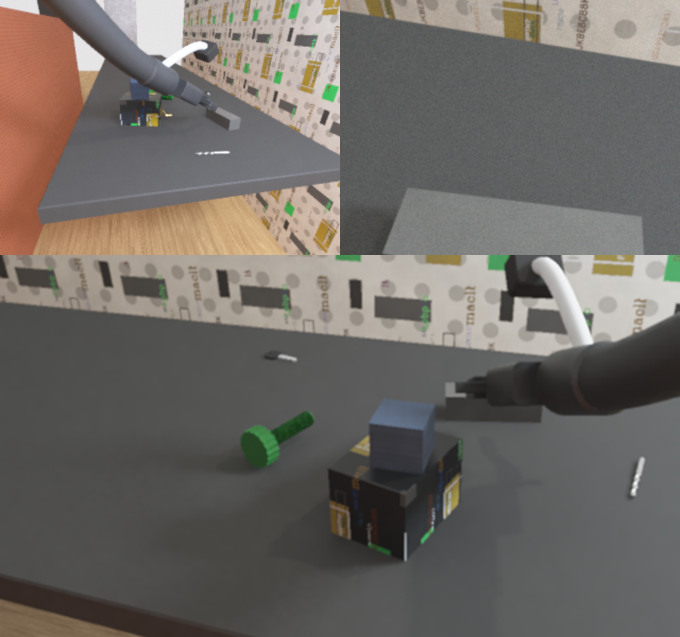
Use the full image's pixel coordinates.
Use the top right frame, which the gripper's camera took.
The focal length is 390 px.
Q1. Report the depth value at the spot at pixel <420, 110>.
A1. 244 mm.

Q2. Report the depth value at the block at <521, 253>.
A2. 146 mm.

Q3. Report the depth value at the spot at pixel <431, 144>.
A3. 224 mm.

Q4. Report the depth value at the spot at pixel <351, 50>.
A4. 294 mm.

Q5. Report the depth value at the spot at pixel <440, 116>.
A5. 239 mm.

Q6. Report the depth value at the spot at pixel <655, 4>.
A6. 474 mm.

